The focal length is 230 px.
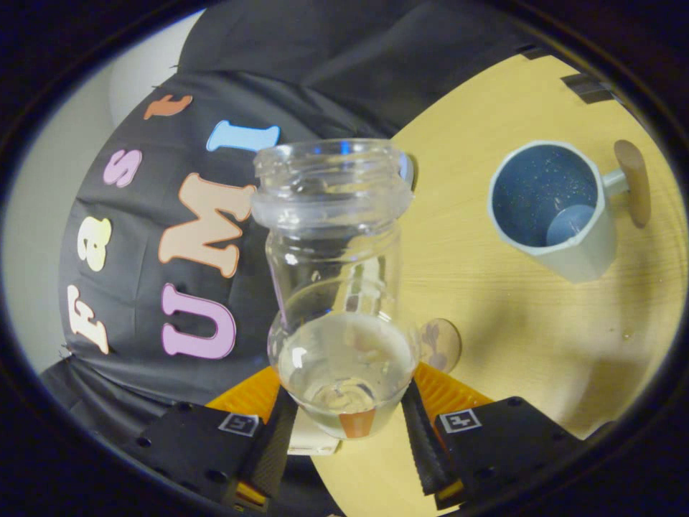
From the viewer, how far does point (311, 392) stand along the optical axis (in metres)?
0.081

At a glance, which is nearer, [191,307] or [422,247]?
[422,247]

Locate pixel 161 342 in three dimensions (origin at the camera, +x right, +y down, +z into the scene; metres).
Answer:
(-0.654, 0.330, 0.588)

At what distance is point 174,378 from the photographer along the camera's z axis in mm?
582

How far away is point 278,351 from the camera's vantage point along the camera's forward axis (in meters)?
0.087

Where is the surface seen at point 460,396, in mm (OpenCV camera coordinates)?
(52, 71, 79)

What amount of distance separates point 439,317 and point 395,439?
0.732 ft

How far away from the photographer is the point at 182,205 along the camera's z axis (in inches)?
26.07

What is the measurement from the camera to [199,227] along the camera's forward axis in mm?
662

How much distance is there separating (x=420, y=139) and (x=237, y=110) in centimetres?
84.1

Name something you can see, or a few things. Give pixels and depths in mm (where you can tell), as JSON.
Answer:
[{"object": "clear glass bottle", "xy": [336, 286]}, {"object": "pale cup", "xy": [551, 212]}, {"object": "small round coaster", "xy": [440, 345], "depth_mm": 260}, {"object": "black booth cloth", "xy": [144, 230]}, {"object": "wooden table", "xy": [505, 323], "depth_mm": 193}]

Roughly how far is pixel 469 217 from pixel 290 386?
0.316m

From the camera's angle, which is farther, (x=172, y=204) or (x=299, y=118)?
(x=299, y=118)

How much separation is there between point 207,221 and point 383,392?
0.781m

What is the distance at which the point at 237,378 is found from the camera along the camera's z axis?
0.657 meters

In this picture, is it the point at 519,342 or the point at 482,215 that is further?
the point at 482,215

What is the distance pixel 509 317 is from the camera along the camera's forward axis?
0.631 ft

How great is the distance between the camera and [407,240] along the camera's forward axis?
0.409 metres
